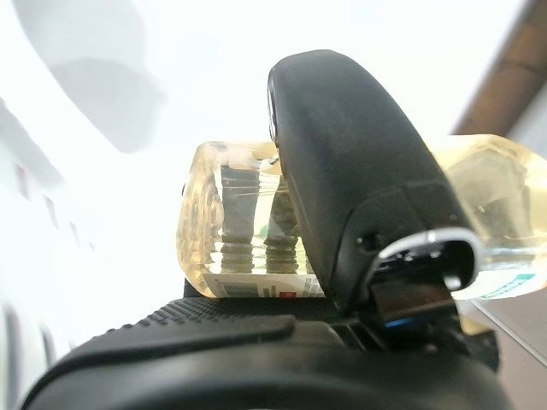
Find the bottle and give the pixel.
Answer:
(239, 231)

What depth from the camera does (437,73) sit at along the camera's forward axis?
22.3 cm
